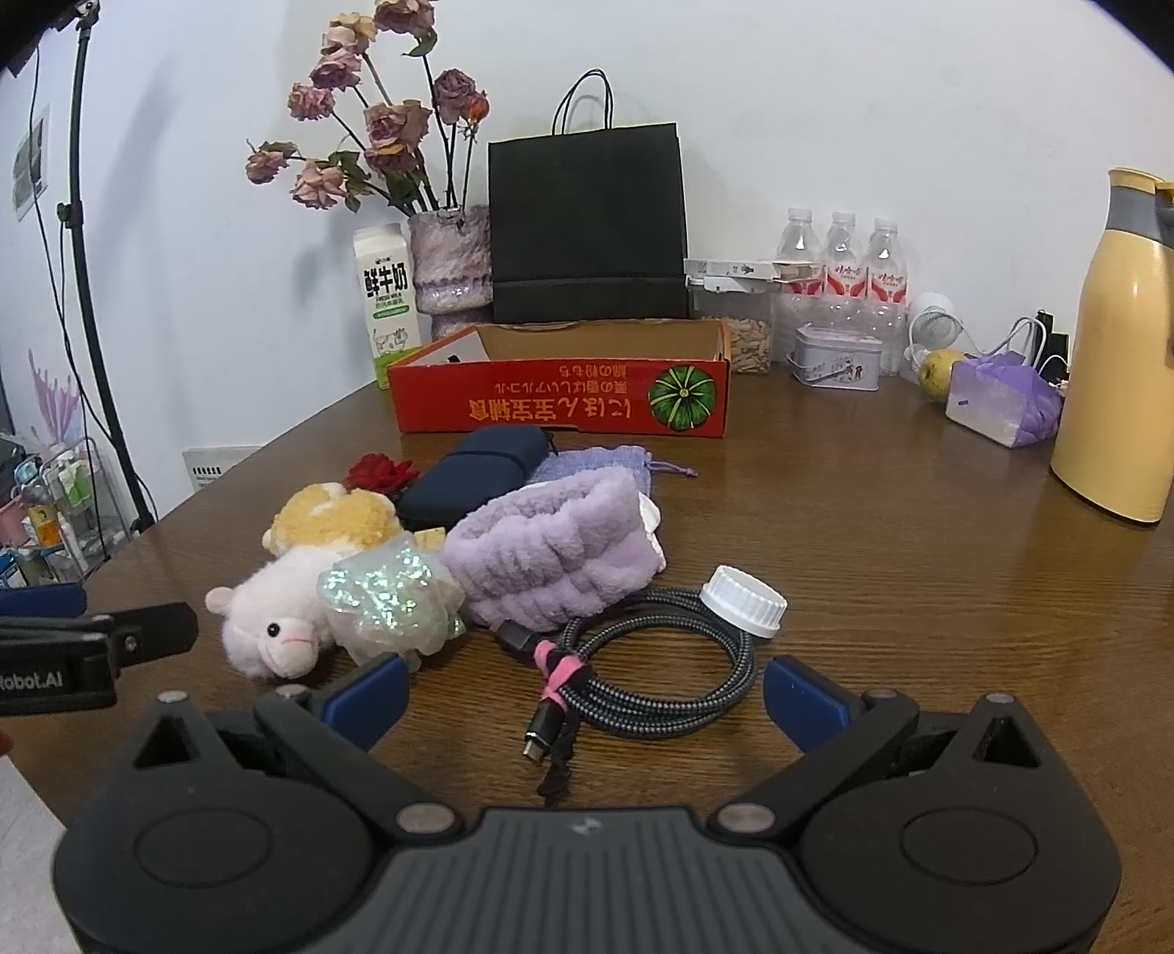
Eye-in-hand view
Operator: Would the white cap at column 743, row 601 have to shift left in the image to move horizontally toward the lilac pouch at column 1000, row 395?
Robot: No
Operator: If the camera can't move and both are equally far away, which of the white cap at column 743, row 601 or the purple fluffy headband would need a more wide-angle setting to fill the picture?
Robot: The purple fluffy headband
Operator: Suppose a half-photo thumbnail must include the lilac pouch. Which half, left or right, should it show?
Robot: Right
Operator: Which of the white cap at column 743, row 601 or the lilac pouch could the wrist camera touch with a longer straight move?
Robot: The lilac pouch
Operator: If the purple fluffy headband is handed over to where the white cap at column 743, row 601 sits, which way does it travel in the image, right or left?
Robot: Right
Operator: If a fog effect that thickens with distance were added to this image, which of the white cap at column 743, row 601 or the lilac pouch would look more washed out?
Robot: The lilac pouch
